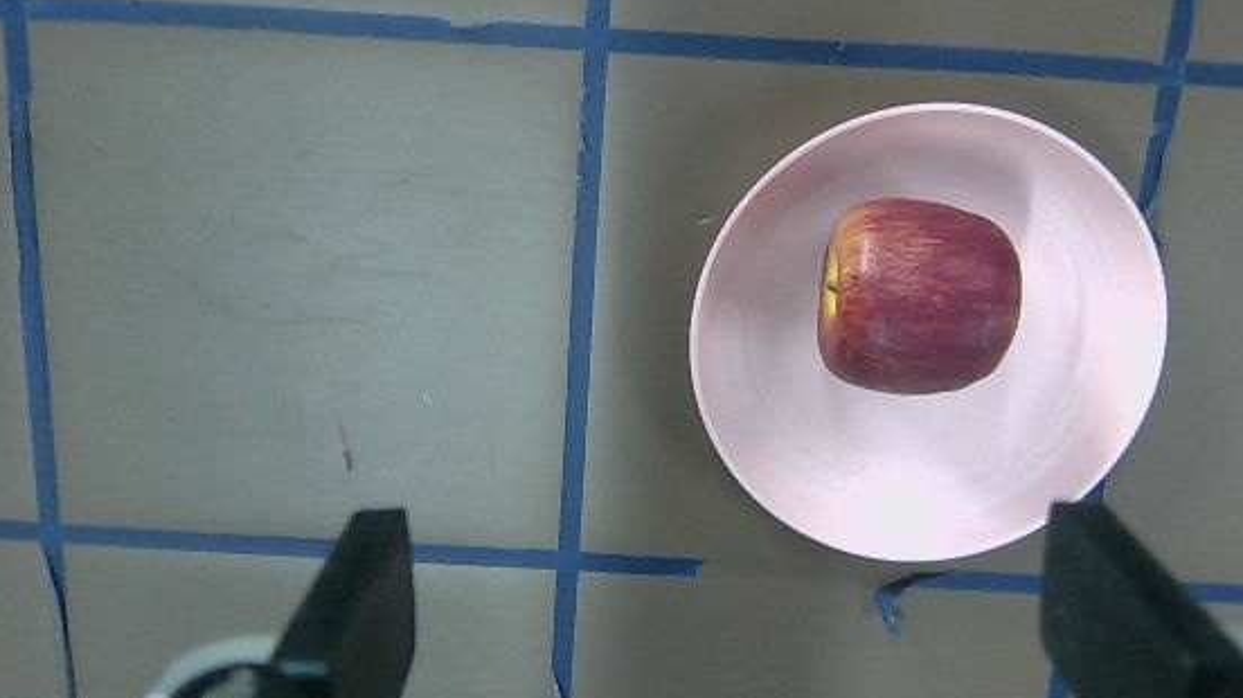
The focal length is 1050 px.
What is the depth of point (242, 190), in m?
0.443
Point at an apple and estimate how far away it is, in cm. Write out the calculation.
Location: (917, 316)
Opposite edges: (823, 287), (1018, 308)
Apparent size = sqrt((1018 - 823)^2 + (308 - 287)^2) = 196 px
Physical size: about 7.0 cm
Depth = focal length * physical size / apparent size = 1050 * 7.0 / 196 = 37.5 cm
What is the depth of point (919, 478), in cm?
46.8
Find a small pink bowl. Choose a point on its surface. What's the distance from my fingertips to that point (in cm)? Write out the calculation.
Where the fingertips would meet: pixel (724, 533), depth: about 15.9 cm
Small pink bowl: pixel (953, 473), depth: about 46.7 cm
Forward = object depth - fingertip depth = 46.7 - 15.9 = 30.8 cm
Right of the fingertips: about 12.4 cm
Down from the fingertips: about 4.9 cm
Straight-line distance = sqrt(forward^2 + right^2 + down^2) = sqrt(30.8^2 + 12.4^2 + 4.9^2) = 33.6 cm
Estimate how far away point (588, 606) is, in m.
0.492
